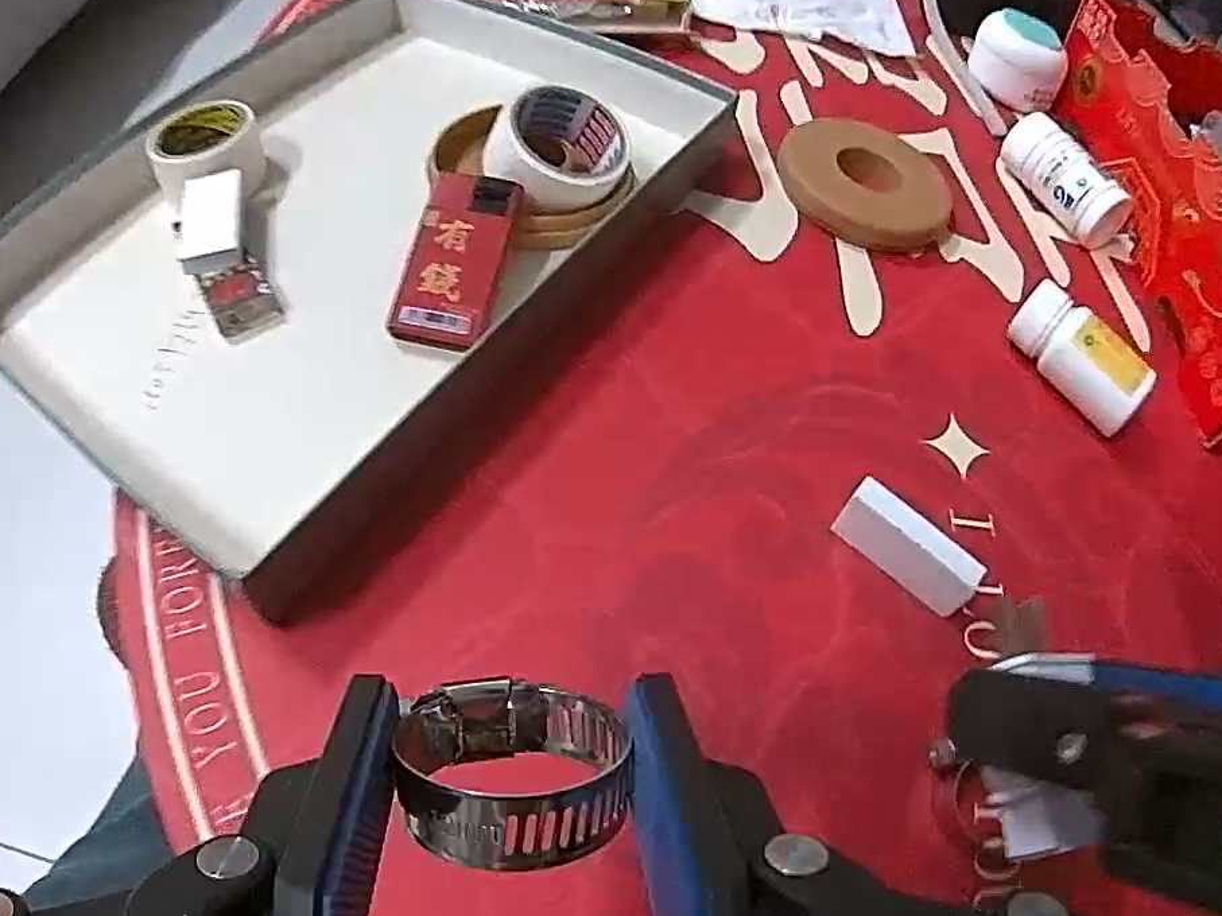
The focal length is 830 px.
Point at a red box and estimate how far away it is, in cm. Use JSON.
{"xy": [457, 256], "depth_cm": 28.3}
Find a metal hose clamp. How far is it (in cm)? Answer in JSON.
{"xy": [472, 718], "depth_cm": 12.8}
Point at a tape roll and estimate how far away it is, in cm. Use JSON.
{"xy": [577, 135], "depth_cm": 31.8}
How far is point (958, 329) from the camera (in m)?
0.302
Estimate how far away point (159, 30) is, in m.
1.223
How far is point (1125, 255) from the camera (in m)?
0.336
